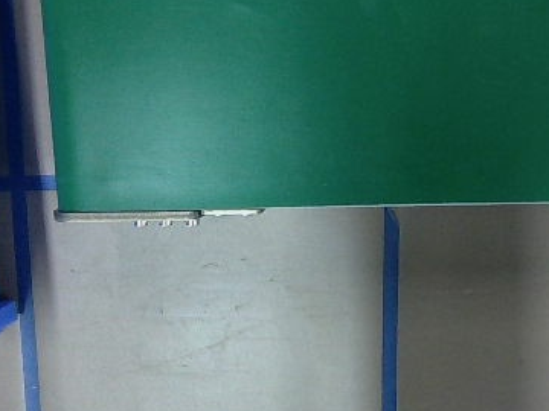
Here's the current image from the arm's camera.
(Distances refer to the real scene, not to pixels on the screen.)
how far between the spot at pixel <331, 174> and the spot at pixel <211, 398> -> Roughly 19.3 centimetres in a straight line.
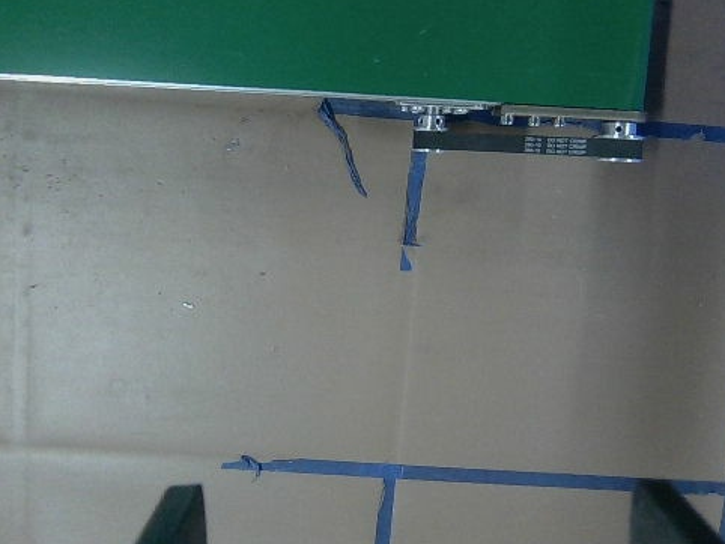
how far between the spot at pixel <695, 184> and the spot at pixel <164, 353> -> Roughly 36.2 centimetres in a straight line.
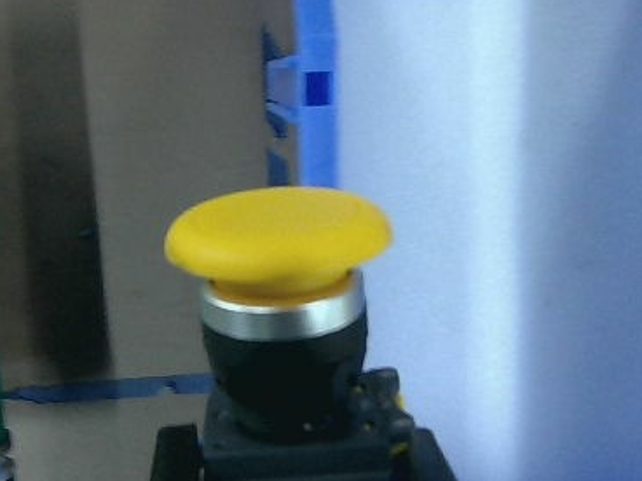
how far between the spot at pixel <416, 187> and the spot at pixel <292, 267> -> Roughly 23.7 centimetres in a straight line.
